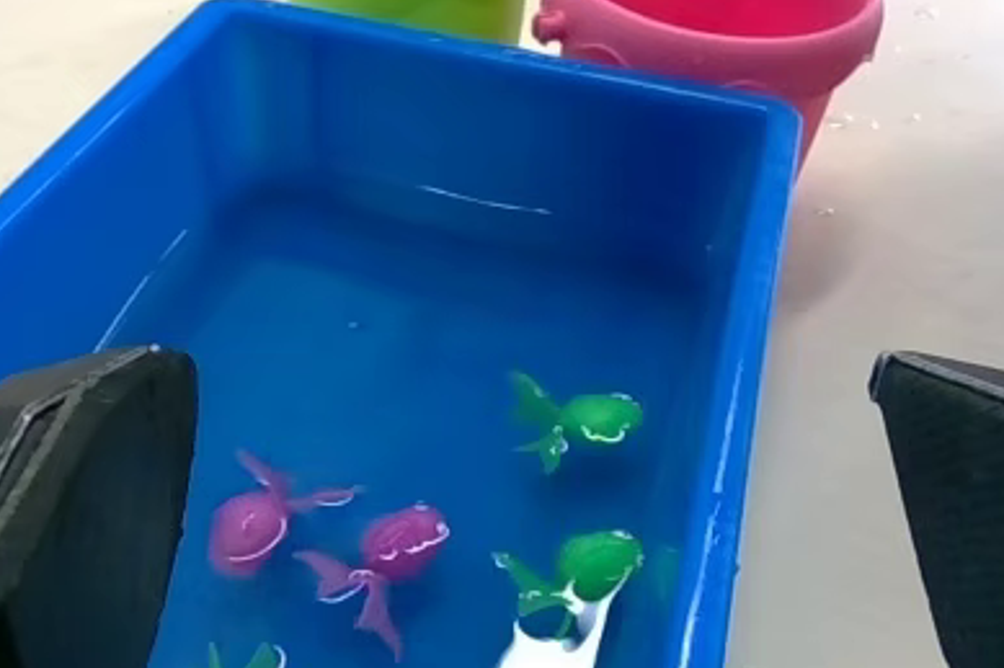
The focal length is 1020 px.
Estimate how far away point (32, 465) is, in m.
0.067
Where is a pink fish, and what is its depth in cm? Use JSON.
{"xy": [401, 540], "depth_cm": 25.2}
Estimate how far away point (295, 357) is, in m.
0.315
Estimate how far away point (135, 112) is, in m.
0.289
